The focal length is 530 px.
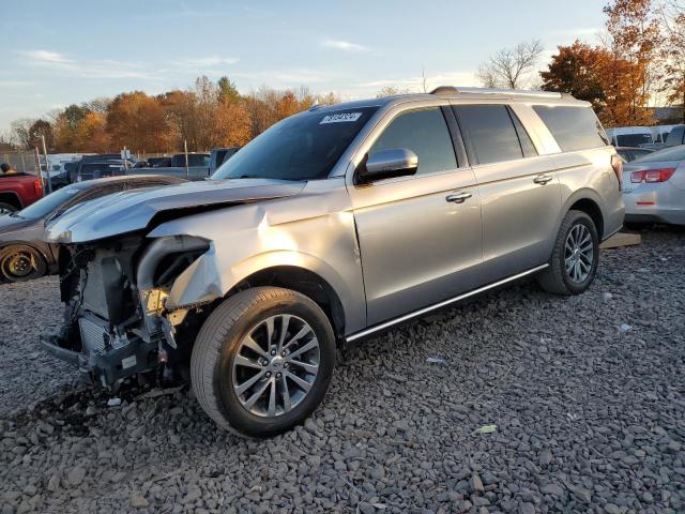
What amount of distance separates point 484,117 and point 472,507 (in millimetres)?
3074

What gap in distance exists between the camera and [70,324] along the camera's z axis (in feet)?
11.7

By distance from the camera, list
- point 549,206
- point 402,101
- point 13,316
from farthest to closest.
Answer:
1. point 13,316
2. point 549,206
3. point 402,101

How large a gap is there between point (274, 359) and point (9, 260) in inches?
246

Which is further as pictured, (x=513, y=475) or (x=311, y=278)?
(x=311, y=278)

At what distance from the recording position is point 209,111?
5081 centimetres

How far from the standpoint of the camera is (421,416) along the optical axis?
325 centimetres

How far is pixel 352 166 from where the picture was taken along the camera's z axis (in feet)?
11.2

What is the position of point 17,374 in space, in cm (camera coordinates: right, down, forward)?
(-256, 92, 414)

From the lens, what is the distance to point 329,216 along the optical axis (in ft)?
10.5

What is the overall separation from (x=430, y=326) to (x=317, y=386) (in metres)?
1.76

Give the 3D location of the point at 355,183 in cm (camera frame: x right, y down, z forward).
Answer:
(9, -47, 338)

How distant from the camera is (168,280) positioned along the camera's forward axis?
9.55 feet

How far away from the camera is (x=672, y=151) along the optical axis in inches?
303

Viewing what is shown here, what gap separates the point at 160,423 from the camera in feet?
10.9

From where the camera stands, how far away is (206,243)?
2.77 metres

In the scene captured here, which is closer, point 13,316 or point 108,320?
point 108,320

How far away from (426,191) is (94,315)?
92.3 inches

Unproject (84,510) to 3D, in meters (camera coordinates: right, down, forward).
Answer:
(-1.27, 1.24, 2.59)

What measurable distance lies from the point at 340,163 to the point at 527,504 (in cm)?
219

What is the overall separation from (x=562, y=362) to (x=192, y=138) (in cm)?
5237

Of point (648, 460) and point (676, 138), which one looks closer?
point (648, 460)

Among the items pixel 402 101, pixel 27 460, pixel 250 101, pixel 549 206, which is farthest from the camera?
pixel 250 101
